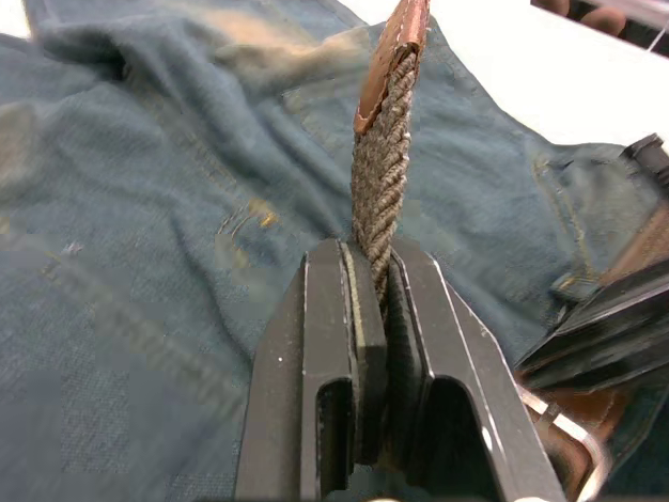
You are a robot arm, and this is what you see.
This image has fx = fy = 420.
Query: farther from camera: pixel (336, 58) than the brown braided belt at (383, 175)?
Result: Yes.
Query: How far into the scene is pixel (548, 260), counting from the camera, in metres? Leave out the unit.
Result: 0.224
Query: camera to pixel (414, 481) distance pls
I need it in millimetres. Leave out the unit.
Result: 65
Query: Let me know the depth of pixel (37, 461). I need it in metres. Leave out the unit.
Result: 0.128
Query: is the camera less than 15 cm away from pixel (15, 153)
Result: No.
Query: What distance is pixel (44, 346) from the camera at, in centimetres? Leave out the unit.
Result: 15.1
